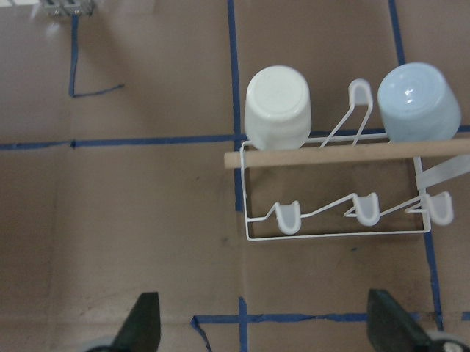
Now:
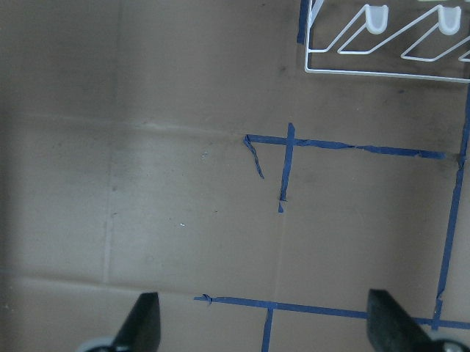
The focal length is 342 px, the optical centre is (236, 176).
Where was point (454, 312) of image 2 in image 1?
out of view
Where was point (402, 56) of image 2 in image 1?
[346, 214]
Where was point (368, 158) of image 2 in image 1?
[332, 328]
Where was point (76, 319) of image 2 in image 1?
out of view
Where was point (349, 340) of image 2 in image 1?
out of view
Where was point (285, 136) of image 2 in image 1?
[236, 312]
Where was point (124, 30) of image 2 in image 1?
[60, 217]
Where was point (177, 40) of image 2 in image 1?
[114, 222]
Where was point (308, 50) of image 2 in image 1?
[247, 220]
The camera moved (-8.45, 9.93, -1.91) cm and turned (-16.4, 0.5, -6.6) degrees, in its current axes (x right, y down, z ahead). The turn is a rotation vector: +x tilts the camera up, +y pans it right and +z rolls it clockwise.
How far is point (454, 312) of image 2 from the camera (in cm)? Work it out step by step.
Same point in image 1: out of view, so can't triangulate
Depth ≈ 48.9 cm
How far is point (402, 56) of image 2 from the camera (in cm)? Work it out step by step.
Same point in image 1: (346, 214)
Lens distortion: small
Without the rotation = (346, 214) rotated by (16.4, -0.5, 6.6) degrees = (344, 128)
Shift in y = 128 - 56 = 72 px
Pixels from centre = 128 - 176 = -48 px
Depth = (focal length * move down - pixels from centre * move ahead) / shift = (342 * 9.93 - (-48) * (-1.91)) / 72 = (3396.06 - 91.68) / 72 = 3304.38 / 72 = 45.9 cm
